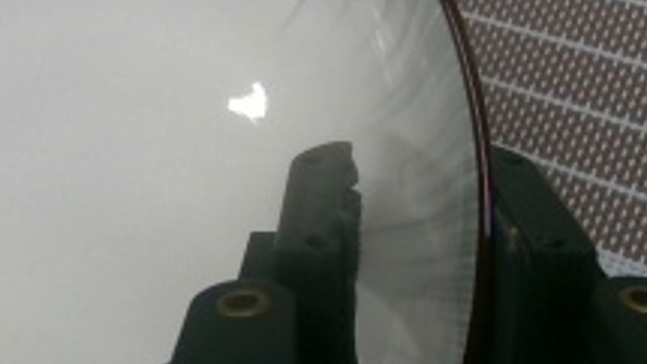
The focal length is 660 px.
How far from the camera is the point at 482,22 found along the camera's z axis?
141 millimetres

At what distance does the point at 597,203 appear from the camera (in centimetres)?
12.7

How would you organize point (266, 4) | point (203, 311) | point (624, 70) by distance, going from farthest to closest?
point (266, 4) → point (624, 70) → point (203, 311)

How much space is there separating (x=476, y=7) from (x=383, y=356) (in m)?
0.077

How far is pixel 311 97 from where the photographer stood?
15.0 cm

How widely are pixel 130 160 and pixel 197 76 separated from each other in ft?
0.091

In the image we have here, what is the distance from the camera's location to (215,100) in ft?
0.537

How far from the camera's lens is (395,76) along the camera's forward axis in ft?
0.439

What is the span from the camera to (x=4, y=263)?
178 millimetres

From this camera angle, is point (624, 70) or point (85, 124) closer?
point (624, 70)

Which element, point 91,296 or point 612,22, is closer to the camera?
point 612,22

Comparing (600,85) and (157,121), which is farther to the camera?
(157,121)

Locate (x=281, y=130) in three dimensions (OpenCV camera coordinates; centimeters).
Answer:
(-1.0, -1.2, 15.2)

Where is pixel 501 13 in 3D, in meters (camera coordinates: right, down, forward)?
(0.039, -0.037, 0.140)

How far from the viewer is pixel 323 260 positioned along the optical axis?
0.079 meters

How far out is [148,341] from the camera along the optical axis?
0.146 metres

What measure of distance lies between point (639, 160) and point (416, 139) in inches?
1.73

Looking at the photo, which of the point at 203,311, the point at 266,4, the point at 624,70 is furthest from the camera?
the point at 266,4

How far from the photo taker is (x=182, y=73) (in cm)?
16.9

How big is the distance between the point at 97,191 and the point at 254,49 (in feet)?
0.182

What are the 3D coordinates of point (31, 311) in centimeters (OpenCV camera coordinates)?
(-7.5, 3.3, 17.2)

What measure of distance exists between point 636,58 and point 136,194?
0.120 meters

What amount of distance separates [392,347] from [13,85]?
13.4 centimetres
